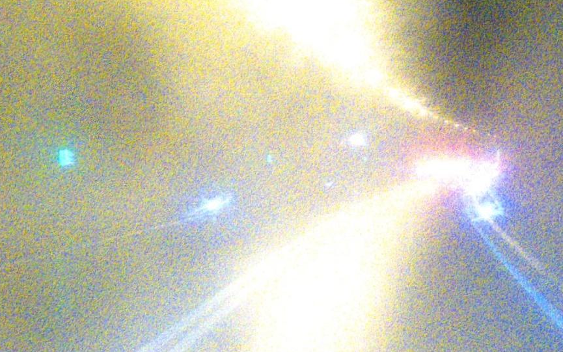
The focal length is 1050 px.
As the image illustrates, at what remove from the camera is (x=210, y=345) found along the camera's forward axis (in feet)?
28.7

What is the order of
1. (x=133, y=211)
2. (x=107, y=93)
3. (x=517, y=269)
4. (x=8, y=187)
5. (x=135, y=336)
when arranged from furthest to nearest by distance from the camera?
(x=133, y=211) > (x=107, y=93) > (x=8, y=187) > (x=517, y=269) > (x=135, y=336)

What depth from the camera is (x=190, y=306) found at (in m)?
10.2

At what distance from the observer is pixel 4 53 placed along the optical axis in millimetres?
18811

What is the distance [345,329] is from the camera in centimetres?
945

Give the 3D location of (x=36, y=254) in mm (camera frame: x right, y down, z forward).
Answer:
(-3693, 1131, 16472)

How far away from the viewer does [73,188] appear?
73.6 feet

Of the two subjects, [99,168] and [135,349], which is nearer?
[135,349]

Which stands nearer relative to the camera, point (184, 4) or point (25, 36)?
point (25, 36)

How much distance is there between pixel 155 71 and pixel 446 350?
20898 millimetres

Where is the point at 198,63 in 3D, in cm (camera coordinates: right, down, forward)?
(-250, -328, 3249)

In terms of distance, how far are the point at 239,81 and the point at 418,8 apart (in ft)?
46.0

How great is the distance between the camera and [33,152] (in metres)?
20.5

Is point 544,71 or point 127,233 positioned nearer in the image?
point 127,233

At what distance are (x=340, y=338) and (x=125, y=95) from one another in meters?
18.5

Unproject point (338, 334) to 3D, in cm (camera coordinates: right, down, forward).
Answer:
(50, 131, 915)

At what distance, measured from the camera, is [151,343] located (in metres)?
8.59

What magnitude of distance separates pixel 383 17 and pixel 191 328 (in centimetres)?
1905

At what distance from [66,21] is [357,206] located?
14.5 m

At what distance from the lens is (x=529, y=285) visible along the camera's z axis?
12975 mm

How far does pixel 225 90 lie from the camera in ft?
121

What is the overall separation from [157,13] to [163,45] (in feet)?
8.84

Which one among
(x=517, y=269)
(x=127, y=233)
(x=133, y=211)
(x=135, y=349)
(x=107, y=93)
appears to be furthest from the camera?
(x=133, y=211)
